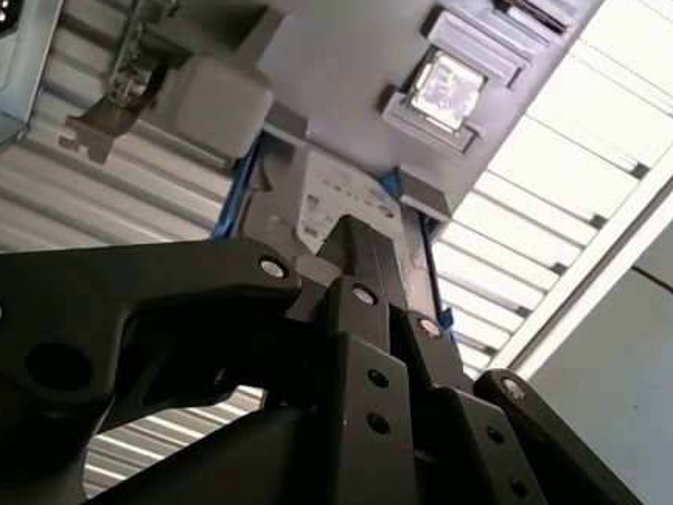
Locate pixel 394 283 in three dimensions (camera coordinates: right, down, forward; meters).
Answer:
(0.013, 0.007, 0.137)

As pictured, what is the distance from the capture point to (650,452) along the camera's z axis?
1621 mm

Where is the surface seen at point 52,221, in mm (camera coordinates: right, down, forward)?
(-183, -20, 395)

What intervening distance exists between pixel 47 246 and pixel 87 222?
0.116 feet

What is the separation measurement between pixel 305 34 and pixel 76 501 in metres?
0.299

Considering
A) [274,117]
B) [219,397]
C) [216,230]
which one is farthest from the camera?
[274,117]

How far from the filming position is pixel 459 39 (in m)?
0.324

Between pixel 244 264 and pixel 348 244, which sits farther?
pixel 348 244

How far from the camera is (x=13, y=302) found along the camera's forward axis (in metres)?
0.074

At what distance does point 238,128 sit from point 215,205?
18.0 centimetres

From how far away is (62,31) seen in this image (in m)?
0.336

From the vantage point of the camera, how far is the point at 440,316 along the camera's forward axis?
10.69 inches

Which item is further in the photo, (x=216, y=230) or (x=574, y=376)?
(x=574, y=376)

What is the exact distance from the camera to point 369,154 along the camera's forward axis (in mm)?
361

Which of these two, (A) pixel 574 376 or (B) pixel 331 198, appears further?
(A) pixel 574 376

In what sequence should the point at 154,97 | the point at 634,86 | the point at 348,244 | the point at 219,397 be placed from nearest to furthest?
1. the point at 219,397
2. the point at 348,244
3. the point at 154,97
4. the point at 634,86

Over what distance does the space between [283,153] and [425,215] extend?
0.089 metres

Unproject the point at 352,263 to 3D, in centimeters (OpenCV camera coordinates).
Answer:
(0.3, 0.2, 13.7)

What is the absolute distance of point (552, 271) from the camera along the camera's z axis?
0.411m

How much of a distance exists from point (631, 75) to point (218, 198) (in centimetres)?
25.2

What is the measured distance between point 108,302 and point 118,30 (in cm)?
29.8

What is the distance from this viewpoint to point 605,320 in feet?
4.600

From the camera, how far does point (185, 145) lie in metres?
0.368
